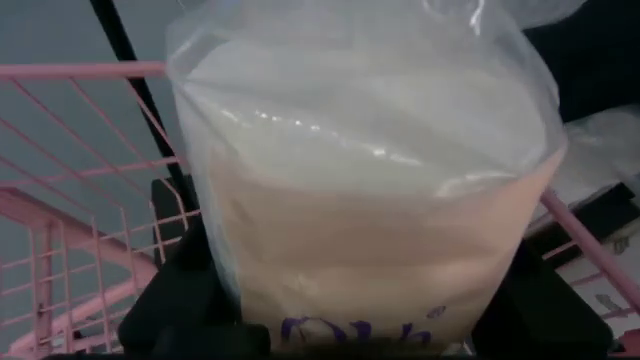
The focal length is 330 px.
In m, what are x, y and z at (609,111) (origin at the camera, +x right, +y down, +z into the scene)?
(0.304, -0.077, 0.345)

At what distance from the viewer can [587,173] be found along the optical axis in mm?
301

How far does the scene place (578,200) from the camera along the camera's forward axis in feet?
1.005

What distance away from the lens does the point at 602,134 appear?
0.324 metres

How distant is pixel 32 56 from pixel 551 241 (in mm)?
1577

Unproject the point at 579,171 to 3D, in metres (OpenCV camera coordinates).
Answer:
(0.237, -0.012, 0.299)

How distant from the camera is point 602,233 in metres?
0.287

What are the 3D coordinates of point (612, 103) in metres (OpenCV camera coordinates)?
(0.313, -0.087, 0.352)

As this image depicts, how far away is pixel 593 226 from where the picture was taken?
11.66 inches

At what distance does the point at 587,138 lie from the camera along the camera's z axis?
0.317m

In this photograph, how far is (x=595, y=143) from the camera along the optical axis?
0.317m

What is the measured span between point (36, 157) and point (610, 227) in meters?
1.230

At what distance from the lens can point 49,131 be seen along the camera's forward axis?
985 mm

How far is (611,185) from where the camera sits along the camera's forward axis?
1.006 ft
